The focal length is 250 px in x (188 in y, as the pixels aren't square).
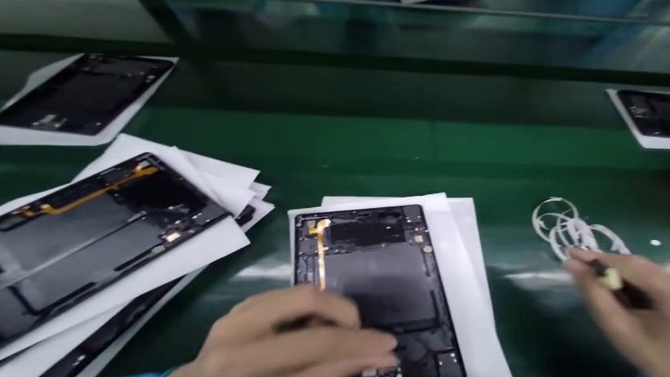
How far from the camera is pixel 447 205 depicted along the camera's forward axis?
0.978ft

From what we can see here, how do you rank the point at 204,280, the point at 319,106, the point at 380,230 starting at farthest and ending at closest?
the point at 319,106 → the point at 204,280 → the point at 380,230

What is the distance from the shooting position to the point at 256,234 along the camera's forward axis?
0.368 m

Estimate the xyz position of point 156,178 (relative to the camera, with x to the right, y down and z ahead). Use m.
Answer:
(-0.194, -0.012, 0.360)

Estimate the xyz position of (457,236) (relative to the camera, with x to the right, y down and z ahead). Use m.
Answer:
(0.145, 0.077, 0.273)

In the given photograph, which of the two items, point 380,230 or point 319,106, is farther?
point 319,106

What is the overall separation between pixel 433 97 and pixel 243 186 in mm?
865

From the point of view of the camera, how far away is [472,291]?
23.8 centimetres

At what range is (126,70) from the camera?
575mm

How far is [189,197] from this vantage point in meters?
0.339

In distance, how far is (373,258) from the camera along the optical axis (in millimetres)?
282

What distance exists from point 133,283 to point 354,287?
208 millimetres

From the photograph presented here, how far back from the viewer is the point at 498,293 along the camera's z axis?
299 millimetres

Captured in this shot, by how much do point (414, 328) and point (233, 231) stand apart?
232 millimetres

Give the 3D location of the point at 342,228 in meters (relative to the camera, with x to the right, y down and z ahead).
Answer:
(0.013, 0.065, 0.311)

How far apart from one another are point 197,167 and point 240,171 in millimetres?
51

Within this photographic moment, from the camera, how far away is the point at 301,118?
510 mm

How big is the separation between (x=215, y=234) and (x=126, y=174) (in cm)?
15.2

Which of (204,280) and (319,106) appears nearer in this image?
(204,280)

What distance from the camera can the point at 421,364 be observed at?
0.214 m

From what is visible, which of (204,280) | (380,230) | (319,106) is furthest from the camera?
(319,106)

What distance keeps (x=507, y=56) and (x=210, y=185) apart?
3.973 feet
